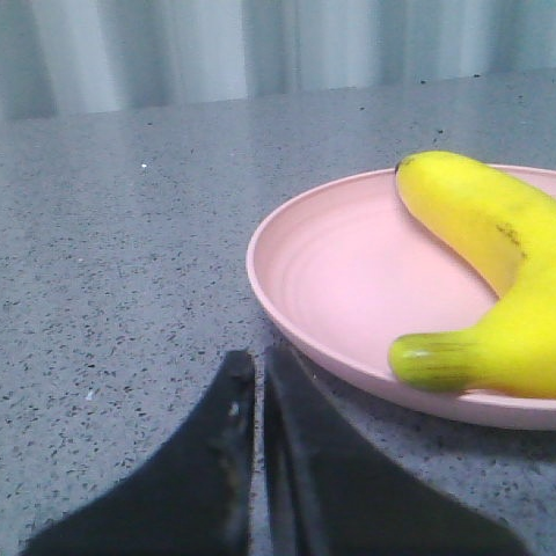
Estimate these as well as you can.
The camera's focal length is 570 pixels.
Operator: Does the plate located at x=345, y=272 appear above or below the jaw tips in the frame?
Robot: above
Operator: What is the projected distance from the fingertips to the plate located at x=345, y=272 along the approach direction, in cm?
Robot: ~17.1 cm
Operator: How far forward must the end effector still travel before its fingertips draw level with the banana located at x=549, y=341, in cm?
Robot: ~6.2 cm
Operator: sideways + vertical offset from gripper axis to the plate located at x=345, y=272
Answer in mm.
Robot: 49 mm to the right, then 38 mm down
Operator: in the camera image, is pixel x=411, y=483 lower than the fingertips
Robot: yes
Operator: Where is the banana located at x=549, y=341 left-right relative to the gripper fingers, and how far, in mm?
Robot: 94 mm to the right
